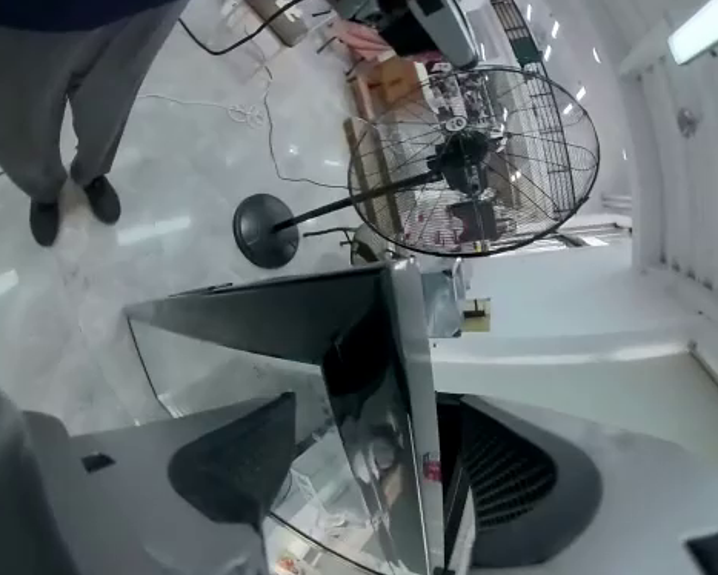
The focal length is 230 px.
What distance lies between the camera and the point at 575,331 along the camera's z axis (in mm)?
1193

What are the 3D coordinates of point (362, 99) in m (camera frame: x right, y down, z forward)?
(0.001, -2.019, 2.109)

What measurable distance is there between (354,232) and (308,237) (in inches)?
15.30

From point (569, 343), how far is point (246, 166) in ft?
7.415

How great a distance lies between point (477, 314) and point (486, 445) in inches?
74.26

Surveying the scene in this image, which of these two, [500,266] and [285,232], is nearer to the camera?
[285,232]

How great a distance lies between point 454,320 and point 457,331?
91mm

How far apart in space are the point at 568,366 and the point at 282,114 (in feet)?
8.482

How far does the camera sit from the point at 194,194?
894 mm

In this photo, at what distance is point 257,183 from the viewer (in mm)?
1183

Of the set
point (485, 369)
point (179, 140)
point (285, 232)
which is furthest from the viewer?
point (485, 369)

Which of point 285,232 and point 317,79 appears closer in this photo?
point 285,232

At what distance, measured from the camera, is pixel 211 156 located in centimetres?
95.1

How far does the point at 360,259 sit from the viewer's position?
48.03 inches

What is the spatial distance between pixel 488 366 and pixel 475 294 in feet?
3.107

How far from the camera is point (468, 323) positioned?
1.699m

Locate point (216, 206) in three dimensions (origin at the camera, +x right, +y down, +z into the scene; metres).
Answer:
(-0.673, -0.375, 0.983)

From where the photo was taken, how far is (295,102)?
144.4cm

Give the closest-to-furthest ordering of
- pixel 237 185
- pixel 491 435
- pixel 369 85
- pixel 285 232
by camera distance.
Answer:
pixel 491 435
pixel 237 185
pixel 285 232
pixel 369 85

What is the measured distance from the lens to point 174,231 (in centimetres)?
82.4

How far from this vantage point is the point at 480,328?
1.618 metres

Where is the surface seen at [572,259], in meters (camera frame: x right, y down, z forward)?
(2.767, -0.378, 2.333)

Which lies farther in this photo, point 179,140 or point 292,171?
point 292,171
